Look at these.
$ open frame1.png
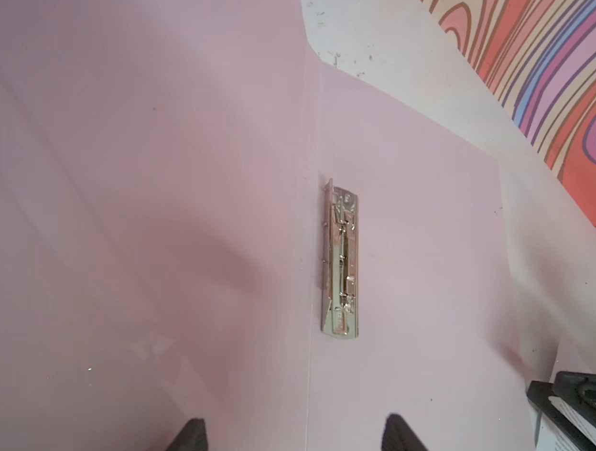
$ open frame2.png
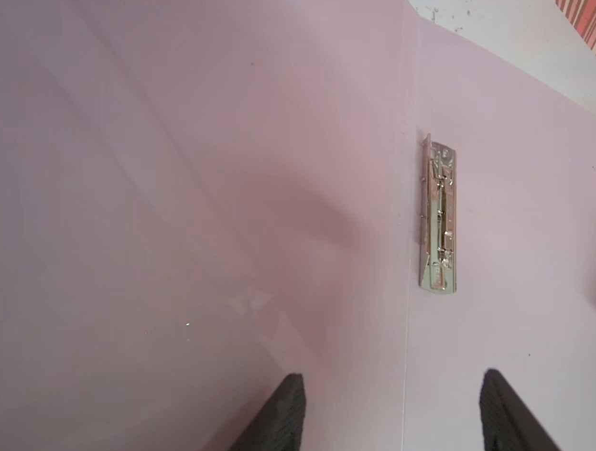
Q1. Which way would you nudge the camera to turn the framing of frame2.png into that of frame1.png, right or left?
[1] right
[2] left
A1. 1

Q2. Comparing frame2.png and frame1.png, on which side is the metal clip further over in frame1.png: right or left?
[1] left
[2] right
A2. 1

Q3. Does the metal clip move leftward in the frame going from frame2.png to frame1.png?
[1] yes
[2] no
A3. 1

